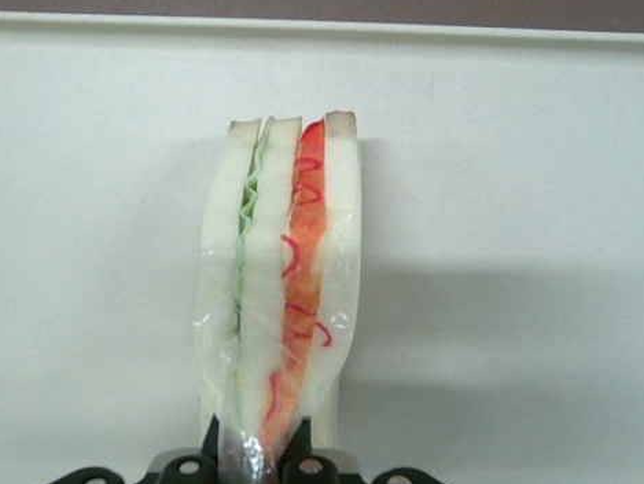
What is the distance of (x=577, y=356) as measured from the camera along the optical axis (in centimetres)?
23.5

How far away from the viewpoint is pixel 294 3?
0.726 feet

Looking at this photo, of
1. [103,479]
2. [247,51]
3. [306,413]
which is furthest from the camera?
[247,51]

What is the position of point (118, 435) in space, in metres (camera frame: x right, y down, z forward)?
(-0.094, 0.089, 0.241)

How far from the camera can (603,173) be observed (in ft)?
0.743

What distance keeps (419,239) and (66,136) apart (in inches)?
6.20

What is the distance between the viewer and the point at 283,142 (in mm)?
168

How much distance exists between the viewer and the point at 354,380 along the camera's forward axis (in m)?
0.237

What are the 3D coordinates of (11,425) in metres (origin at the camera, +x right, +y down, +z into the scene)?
(-0.145, 0.086, 0.241)

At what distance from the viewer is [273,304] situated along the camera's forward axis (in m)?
0.137

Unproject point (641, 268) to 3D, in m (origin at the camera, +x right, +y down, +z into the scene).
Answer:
(0.137, 0.012, 0.231)

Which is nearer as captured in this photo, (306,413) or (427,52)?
(306,413)

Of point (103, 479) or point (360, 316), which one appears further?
point (360, 316)

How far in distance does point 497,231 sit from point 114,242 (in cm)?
16.6

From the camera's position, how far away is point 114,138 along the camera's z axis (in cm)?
22.5

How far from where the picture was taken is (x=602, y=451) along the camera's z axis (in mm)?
240

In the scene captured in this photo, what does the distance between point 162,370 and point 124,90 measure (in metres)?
0.123

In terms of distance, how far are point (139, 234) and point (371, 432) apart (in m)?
0.136

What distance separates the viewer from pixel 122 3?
0.726 feet

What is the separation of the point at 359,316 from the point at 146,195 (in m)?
0.106

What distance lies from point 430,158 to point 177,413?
15.9 centimetres

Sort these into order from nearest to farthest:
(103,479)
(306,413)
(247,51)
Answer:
(103,479), (306,413), (247,51)

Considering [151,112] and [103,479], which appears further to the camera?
[151,112]
